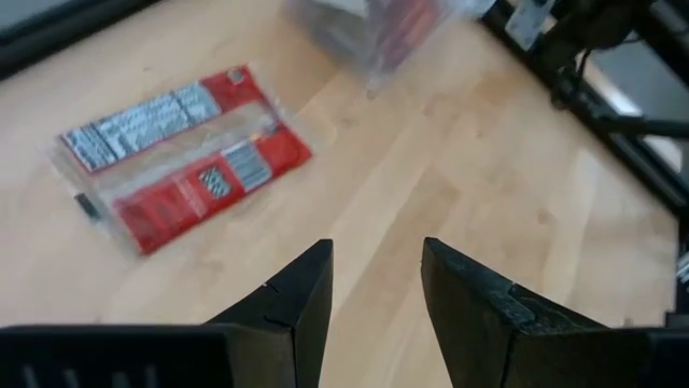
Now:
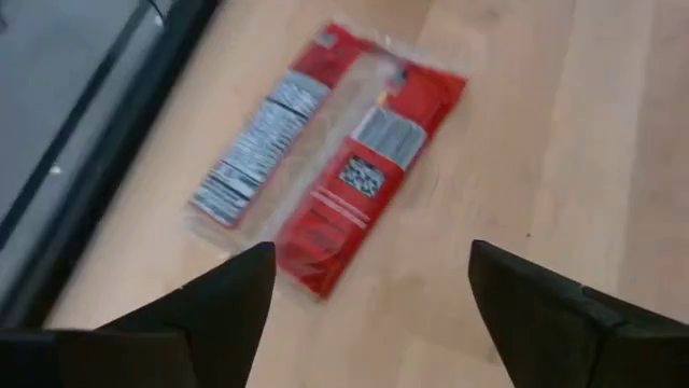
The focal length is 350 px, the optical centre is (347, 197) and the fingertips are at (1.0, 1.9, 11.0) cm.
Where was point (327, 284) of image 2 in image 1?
[153, 246]
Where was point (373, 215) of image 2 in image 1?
[210, 212]
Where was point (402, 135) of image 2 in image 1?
[255, 168]
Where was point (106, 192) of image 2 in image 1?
out of view
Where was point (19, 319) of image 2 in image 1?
out of view
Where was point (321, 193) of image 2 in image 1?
[180, 180]
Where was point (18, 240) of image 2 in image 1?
out of view
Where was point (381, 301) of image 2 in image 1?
[188, 272]
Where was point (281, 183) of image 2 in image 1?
[151, 159]
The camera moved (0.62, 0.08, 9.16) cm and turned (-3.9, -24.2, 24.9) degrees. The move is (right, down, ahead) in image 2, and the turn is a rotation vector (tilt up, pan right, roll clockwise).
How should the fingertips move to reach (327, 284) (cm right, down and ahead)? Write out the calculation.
In image 1: (153, 246)
Lens distortion: small
Without the rotation = (153, 246) rotated by (3.9, 24.2, -24.9) degrees = (343, 256)
Parallax in y = 256 − 284 = -28 px
Pixels from centre = 256 − 197 = 59 px
Depth = (focal length × move down − pixels from centre × move ahead) ÷ parallax = (350 × 0.08 − 59 × 9.16) ÷ (-28) = (28 − 540.44) ÷ (-28) = -512.44 ÷ (-28) = 18.3 cm
Right of the camera = (x − centre x) × depth ÷ focal length = (327 − 347) × 18.3 ÷ 350 = -1.0 cm
Down from the camera = (y − centre y) × depth ÷ focal length = (284 − 197) × 18.3 ÷ 350 = 4.5 cm
Offset = (right, down, depth) − fingertips = (-1.0, 4.5, 18.3) − (1.0, 1.9, 11.0) = (-2.0, 2.6, 7.3) cm
Would the fingertips close on that exact spot? no
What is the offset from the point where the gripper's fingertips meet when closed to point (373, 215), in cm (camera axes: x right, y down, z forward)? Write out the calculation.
In image 1: (210, 212)
Lens distortion: small
Without the rotation = (210, 212) rotated by (3.9, 24.2, -24.9) degrees = (373, 210)
Parallax in y = 210 − 215 = -5 px, too small to triangulate
Depth ≈ 19.7 cm
Right of the camera = (x − centre x) × depth ÷ focal length = (373 − 347) × 19.7 ÷ 350 = 1.5 cm
Down from the camera = (y − centre y) × depth ÷ focal length = (215 − 197) × 19.7 ÷ 350 = 1.0 cm
Offset = (right, down, depth) − fingertips = (1.5, 1.0, 19.7) − (1.0, 1.9, 11.0) = (0.5, -0.9, 8.7) cm
Would the fingertips close on that exact spot? no
